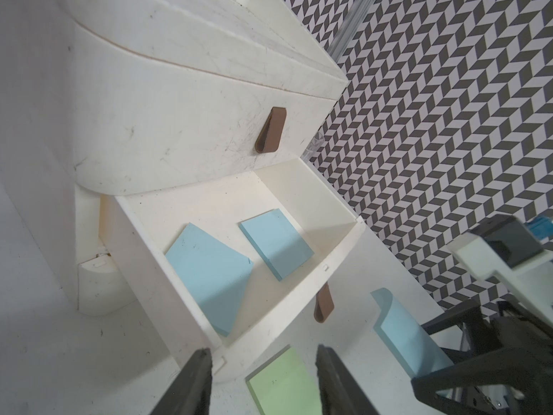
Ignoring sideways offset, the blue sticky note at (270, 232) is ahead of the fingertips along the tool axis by 18.2 centimeters.
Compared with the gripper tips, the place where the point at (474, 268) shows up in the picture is higher.
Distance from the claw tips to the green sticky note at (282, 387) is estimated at 22.9 centimeters.
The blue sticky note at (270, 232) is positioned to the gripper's right.
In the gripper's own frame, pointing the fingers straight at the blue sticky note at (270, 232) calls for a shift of 2.6 centimeters right and 6.0 centimeters down.
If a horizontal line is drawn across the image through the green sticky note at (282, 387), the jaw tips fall above it.
